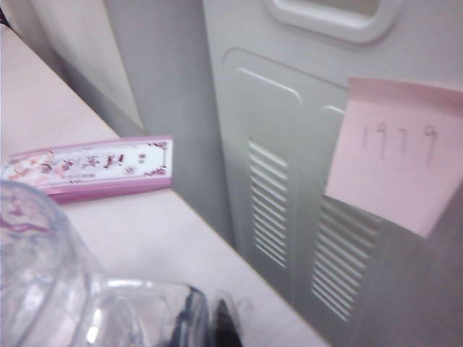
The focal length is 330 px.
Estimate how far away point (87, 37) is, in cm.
32.9
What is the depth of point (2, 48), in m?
0.469
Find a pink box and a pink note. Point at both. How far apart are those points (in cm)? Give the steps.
Pink box: pixel (93, 166), depth ≈ 24.6 cm
Pink note: pixel (395, 151), depth ≈ 18.0 cm
Offset in the image plane ≈ 19.3 cm
Depth offset = 24.6 − 18.0 = 6.6 cm
Straight-line distance = √(offset in the image plane² + depth offset²) = √(19.3² + 6.6²) = 20.4 cm
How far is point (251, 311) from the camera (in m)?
0.165
